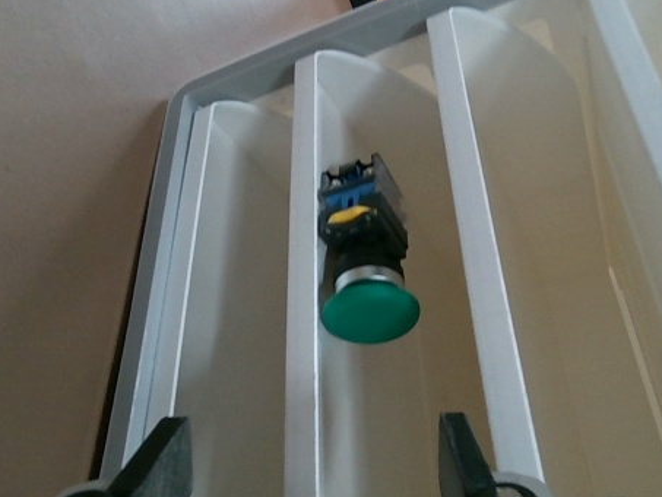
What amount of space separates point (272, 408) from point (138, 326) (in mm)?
77

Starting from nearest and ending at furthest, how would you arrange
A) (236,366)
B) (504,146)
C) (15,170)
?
(15,170) < (236,366) < (504,146)

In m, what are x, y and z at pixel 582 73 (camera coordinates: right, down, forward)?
(0.128, -0.089, 0.279)

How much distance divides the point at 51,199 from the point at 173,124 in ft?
0.287

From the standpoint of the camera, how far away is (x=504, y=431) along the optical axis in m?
0.165

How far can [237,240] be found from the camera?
0.289 m

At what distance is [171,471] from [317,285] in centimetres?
9.6

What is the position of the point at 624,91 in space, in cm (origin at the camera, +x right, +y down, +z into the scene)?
(10.5, -5.6, 19.5)

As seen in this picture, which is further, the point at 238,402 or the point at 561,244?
the point at 561,244

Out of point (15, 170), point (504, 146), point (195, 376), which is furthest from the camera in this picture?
point (504, 146)

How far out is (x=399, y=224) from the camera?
24.4 centimetres

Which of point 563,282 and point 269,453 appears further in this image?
point 563,282

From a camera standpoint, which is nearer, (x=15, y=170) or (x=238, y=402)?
(x=15, y=170)

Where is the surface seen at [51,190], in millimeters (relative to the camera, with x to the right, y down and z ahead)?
(-111, -23, 227)

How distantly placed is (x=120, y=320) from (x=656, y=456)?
396 mm

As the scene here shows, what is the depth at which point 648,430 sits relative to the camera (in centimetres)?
42.9

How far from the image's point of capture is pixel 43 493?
0.198 m

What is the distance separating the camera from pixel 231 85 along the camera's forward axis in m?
0.299

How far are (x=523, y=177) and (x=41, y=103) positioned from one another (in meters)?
0.283

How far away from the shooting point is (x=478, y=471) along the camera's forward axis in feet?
0.404

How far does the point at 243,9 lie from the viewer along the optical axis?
1.384ft

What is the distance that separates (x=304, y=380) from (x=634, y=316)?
1.123 feet

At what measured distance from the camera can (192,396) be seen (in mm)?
233
